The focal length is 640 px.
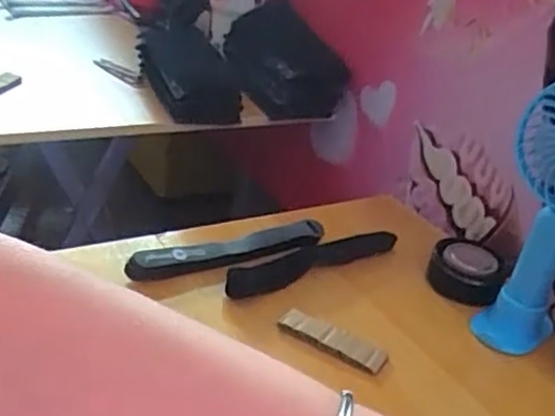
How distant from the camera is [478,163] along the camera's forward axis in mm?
748

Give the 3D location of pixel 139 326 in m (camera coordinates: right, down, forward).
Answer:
(-0.049, 0.042, 0.225)

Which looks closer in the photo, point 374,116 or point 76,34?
point 374,116

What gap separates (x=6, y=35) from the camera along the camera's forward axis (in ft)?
3.846

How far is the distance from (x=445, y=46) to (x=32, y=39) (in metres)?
0.731

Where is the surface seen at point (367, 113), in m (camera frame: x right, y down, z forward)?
(0.124, -0.129, 0.918)

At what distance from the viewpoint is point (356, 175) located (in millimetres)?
984

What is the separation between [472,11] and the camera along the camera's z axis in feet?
2.576

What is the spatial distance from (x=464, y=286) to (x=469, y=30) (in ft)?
1.129

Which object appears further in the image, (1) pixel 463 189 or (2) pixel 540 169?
(1) pixel 463 189

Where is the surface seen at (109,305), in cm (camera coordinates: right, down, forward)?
(-6.0, 3.5, 22.5)

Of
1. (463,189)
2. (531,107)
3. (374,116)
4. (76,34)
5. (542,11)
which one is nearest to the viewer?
(531,107)

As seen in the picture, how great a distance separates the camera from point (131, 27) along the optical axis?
123.4 centimetres

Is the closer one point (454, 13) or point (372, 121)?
point (454, 13)

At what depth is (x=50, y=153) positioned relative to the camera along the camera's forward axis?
93.2 centimetres

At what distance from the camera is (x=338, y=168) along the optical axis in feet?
3.211

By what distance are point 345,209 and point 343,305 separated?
169mm

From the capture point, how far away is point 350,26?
100.6 centimetres

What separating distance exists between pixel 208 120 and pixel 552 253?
1.550ft

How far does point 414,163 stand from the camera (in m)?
0.839

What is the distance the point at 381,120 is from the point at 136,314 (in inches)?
29.06

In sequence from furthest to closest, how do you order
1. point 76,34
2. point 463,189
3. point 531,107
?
point 76,34
point 463,189
point 531,107

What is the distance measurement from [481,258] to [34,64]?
771 mm
